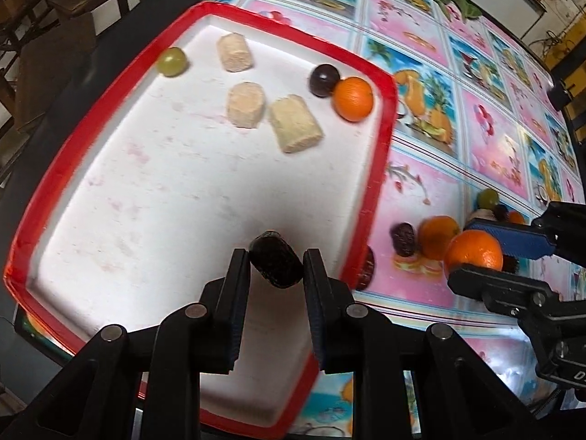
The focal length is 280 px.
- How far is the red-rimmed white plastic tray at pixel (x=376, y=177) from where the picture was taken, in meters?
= 0.197
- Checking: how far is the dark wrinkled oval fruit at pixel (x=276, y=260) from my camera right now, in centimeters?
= 11.9
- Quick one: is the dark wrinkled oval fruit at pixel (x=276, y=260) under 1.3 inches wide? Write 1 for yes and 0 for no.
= 1
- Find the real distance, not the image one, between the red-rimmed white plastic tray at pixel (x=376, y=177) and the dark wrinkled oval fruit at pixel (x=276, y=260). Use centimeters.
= 11.3
